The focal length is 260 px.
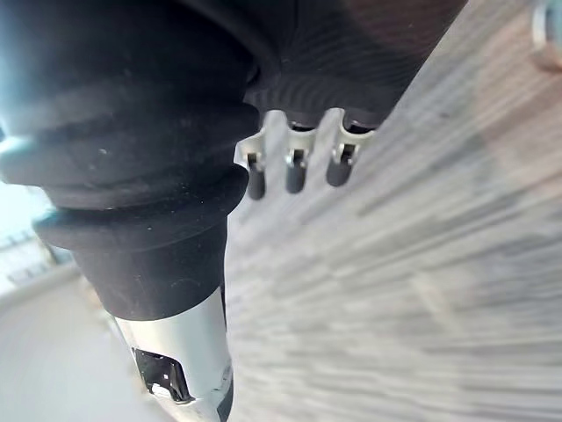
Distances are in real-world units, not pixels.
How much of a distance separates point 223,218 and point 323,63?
4.8 centimetres

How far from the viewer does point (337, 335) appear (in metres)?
1.017

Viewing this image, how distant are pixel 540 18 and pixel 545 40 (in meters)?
0.030

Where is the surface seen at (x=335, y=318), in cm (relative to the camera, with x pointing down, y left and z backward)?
(35.8, -22.6, -98.7)

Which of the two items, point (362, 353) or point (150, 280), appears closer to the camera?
point (150, 280)

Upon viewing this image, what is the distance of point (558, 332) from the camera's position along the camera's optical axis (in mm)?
469

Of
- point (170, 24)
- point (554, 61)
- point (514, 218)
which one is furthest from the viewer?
point (514, 218)

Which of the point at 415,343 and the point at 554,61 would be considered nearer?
the point at 554,61

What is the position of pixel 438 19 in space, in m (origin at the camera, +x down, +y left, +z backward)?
(-0.056, -0.045, -0.073)

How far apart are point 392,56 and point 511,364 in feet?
2.506

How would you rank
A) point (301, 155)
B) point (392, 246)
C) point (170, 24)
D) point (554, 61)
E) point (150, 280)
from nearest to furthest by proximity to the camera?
1. point (170, 24)
2. point (150, 280)
3. point (301, 155)
4. point (554, 61)
5. point (392, 246)

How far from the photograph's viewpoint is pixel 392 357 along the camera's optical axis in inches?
33.20

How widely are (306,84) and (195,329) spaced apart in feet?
0.262

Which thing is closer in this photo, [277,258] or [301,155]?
[301,155]

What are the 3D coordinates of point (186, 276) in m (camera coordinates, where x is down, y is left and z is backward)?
(0.013, 0.021, -0.063)

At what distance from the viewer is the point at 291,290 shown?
1.132 m

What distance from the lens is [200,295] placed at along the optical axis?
0.070 meters

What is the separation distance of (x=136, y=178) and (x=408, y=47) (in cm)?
7.7

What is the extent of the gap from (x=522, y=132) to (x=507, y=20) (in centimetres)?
16.1

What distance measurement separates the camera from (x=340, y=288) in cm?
89.3

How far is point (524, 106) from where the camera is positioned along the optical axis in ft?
1.275

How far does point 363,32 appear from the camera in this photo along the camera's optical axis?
0.199 feet

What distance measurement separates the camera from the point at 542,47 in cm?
34.8
